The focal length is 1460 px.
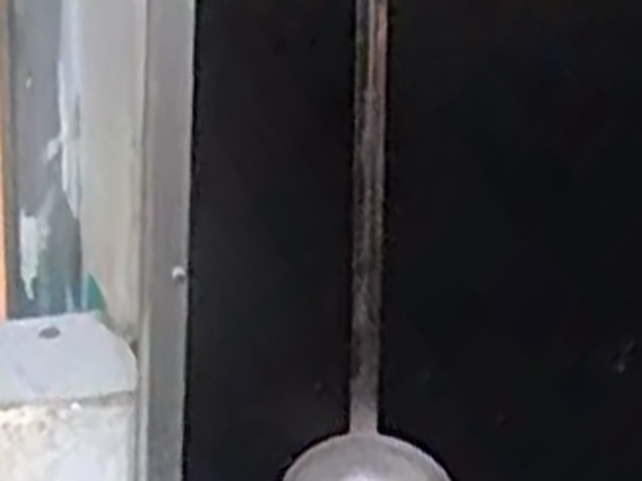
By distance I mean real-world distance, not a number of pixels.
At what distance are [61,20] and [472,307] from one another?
0.300m

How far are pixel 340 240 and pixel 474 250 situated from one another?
0.077 metres

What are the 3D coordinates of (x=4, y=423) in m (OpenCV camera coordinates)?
(-0.171, 0.100, 0.781)

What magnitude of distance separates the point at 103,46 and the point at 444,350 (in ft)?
0.919

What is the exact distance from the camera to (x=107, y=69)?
2.926ft

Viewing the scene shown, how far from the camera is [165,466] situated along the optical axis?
2.493 feet

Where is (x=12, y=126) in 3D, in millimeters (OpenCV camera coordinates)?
(-193, -72, 903)

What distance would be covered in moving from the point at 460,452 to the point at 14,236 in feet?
1.027

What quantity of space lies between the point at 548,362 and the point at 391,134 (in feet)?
0.598

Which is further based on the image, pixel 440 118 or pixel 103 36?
pixel 103 36

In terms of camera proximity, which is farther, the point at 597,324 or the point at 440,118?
the point at 597,324

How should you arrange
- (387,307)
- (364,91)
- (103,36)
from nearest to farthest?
(364,91) → (387,307) → (103,36)

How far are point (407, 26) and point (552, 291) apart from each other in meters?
0.188

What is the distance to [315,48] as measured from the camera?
2.225ft

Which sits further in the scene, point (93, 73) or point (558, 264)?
point (93, 73)

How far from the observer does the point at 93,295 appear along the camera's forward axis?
3.054 ft

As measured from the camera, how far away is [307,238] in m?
0.732

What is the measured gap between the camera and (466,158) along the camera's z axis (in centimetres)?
74.1

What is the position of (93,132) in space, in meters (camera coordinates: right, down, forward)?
(-0.145, -0.069, 0.926)

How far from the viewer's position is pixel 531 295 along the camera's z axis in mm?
797

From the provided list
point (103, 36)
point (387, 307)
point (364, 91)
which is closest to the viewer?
point (364, 91)

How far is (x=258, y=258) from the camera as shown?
73.1 centimetres

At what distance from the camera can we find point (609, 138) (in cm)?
77.8
